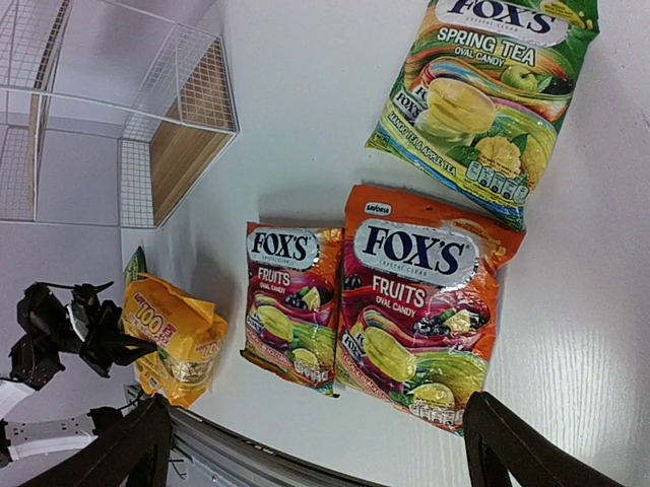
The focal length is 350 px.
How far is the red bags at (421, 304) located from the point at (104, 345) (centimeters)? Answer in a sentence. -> The direct distance between the red bags at (421, 304) and the point at (104, 345) works out to 41.3 cm.
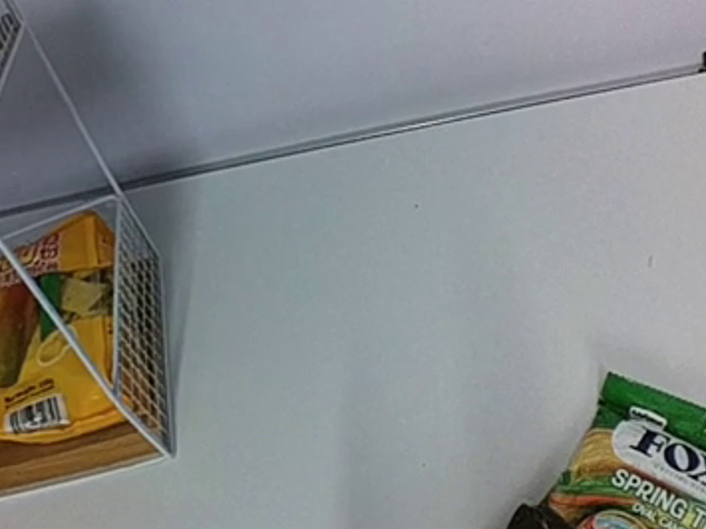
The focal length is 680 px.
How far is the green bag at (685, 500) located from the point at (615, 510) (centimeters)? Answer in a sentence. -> The direct distance between the green bag at (685, 500) and the point at (615, 510) works out to 3.8 cm.
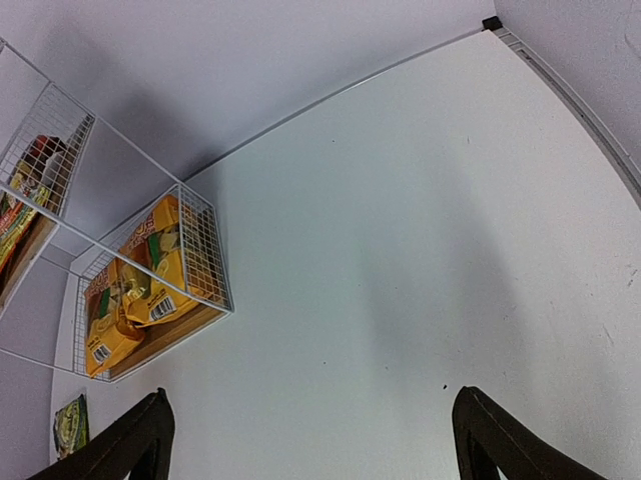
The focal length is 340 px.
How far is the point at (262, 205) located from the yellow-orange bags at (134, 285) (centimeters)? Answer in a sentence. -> The direct distance between the point at (262, 205) and the yellow-orange bags at (134, 285) works out to 21.7 cm.
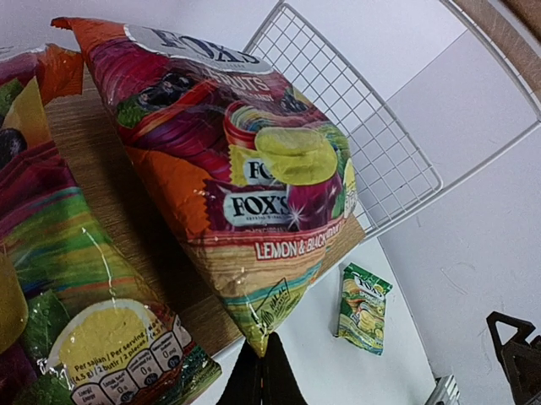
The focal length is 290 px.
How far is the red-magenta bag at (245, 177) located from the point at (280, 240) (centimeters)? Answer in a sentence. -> The direct distance between the red-magenta bag at (245, 177) and the point at (280, 240) works out to 2.4 cm.
